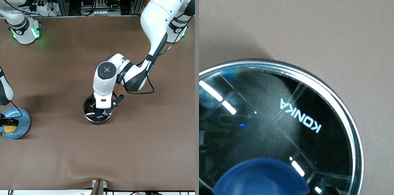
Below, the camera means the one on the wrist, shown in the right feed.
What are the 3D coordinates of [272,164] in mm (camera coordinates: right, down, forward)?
(-14, 41, 153)

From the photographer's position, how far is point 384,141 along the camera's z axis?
0.310 metres

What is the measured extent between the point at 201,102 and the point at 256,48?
8.6 centimetres

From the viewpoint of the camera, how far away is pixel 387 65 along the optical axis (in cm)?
29.6

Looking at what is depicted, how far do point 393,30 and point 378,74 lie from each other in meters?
0.049

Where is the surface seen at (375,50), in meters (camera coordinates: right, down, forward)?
(0.084, -0.051, 0.290)

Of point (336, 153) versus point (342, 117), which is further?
point (336, 153)

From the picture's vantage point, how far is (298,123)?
9.13 inches

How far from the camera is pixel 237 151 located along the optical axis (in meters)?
0.239

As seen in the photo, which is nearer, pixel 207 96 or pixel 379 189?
pixel 207 96

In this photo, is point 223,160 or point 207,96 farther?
point 223,160

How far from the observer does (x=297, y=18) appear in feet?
0.871

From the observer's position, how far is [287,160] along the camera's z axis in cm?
24.2

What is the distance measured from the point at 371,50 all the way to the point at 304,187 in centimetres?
18.6

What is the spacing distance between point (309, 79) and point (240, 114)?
0.080 m

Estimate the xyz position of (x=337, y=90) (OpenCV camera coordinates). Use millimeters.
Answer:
(44, -7, 287)

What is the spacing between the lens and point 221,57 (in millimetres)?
253

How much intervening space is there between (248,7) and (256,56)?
0.160ft

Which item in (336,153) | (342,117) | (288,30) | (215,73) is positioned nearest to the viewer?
(215,73)

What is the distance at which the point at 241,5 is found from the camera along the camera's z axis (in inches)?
9.87

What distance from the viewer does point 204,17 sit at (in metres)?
0.244

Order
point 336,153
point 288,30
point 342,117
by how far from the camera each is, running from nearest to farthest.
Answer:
1. point 342,117
2. point 336,153
3. point 288,30

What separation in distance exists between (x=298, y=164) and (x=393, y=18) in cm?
18.5
